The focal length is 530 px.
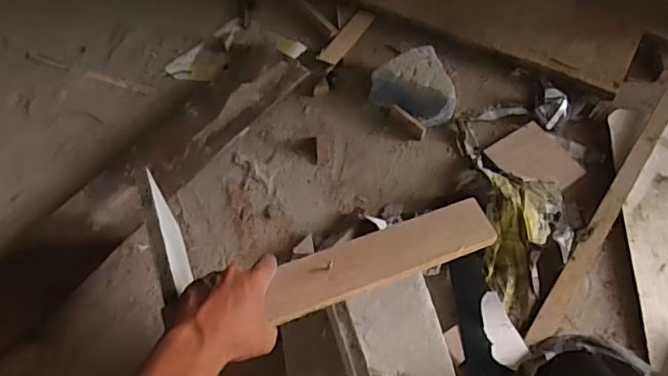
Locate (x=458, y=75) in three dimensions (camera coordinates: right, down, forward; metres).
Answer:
(0.231, -0.208, 0.986)

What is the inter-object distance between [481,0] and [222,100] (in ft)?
1.77

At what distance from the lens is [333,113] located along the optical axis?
0.95 m

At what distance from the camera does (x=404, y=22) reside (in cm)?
105.3

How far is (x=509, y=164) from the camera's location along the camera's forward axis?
88.9 cm

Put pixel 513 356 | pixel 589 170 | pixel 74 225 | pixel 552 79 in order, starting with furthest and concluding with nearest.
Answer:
pixel 552 79 > pixel 589 170 > pixel 74 225 > pixel 513 356

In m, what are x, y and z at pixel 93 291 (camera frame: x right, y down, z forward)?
(-0.339, 0.146, 0.761)

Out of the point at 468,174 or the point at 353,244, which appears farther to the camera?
the point at 468,174

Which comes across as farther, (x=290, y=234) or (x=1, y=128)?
(x=1, y=128)

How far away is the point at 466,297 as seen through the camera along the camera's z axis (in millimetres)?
725

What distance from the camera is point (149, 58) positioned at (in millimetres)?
1027

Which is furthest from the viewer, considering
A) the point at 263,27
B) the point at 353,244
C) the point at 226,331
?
the point at 263,27

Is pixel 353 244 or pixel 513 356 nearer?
pixel 353 244

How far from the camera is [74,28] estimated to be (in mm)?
1059

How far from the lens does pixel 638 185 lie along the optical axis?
824mm

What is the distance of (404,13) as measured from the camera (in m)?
1.06

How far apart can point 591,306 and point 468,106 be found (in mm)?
399

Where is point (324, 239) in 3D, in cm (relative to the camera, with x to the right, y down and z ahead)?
(-1.4, 7.7, 80.0)

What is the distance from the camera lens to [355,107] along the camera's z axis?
37.56 inches

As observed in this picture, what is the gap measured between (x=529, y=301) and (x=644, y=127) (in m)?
0.38

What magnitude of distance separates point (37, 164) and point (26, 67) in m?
0.25

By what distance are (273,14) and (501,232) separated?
627 mm

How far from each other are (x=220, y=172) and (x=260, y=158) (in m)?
0.07
